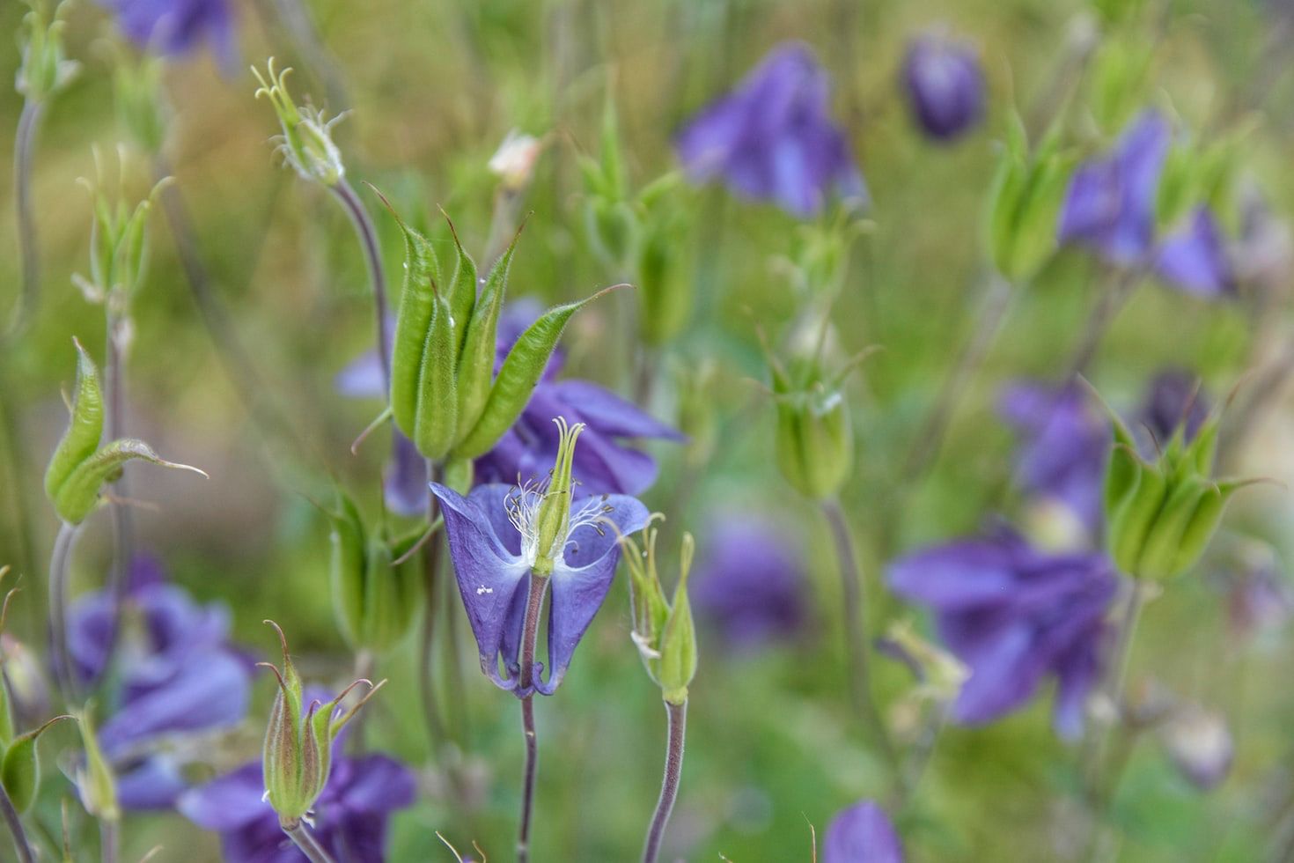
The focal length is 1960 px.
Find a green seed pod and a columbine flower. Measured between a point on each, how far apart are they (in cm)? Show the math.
Green seed pod: pixel (481, 343), depth ≈ 22.2 cm
Columbine flower: pixel (532, 430), depth ≈ 25.5 cm
Gap in the image plane ≈ 1.0 cm
Depth gap = 25.5 - 22.2 = 3.3 cm
Total distance = √(gap in the image plane² + depth gap²) = √(1.0² + 3.3²) = 3.4 cm
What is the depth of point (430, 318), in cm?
22.0
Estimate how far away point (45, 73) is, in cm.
26.7
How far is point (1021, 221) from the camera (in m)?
0.292
